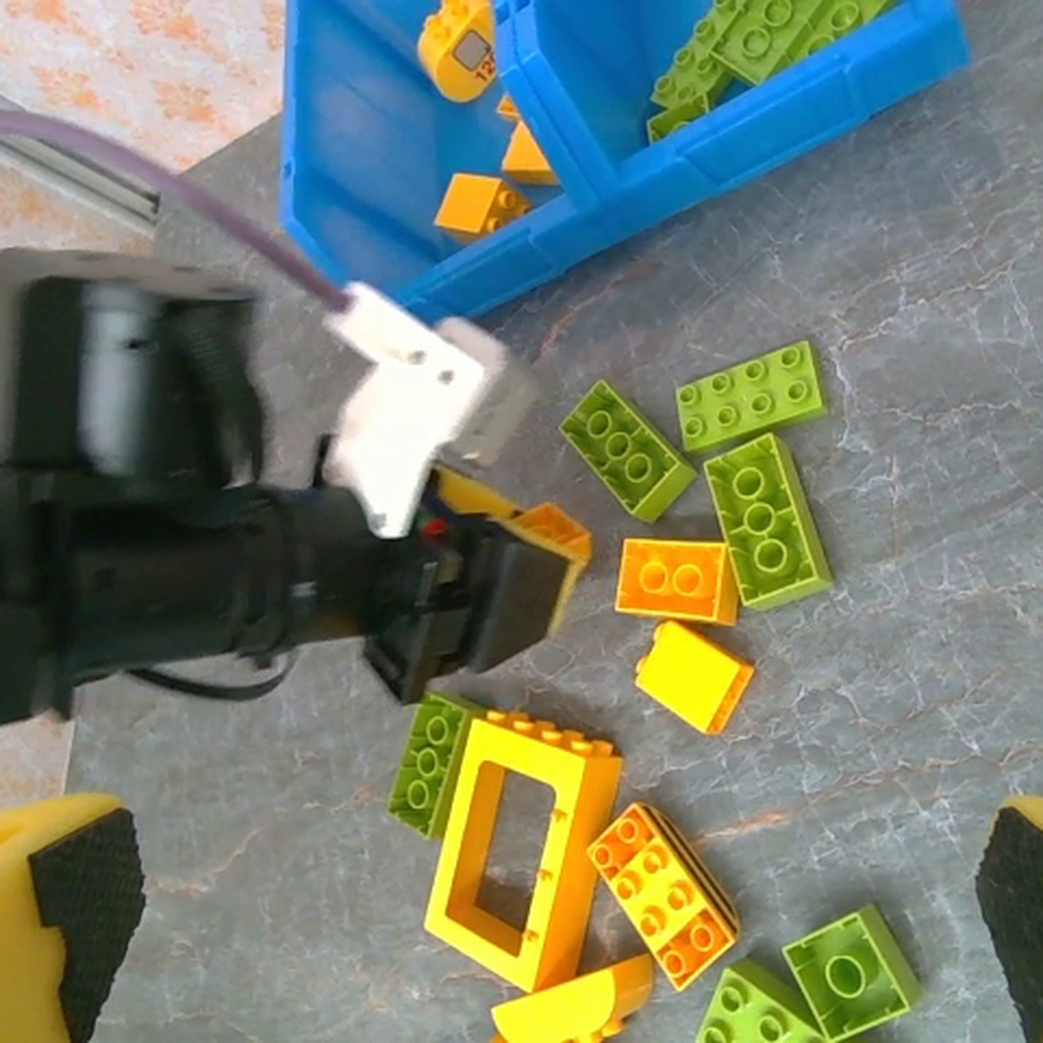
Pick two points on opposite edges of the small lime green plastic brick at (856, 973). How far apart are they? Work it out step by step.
Physical size ≈ 3.6 cm
Edge pixels: (808, 999), (901, 951)
Apparent size = √((901 − 808)² + (999 − 951)²) = 105 px
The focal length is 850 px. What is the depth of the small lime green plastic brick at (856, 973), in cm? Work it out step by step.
Depth = focal length × physical size ÷ apparent size = 850 × 3.6 ÷ 105 = 29.1 cm
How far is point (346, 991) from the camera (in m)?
0.44
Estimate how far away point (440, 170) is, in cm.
53.6
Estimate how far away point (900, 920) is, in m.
0.30
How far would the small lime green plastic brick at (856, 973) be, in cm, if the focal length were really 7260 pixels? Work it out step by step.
Depth = focal length × physical size ÷ apparent size = 7260 × 3.6 ÷ 105 = 248.9 cm
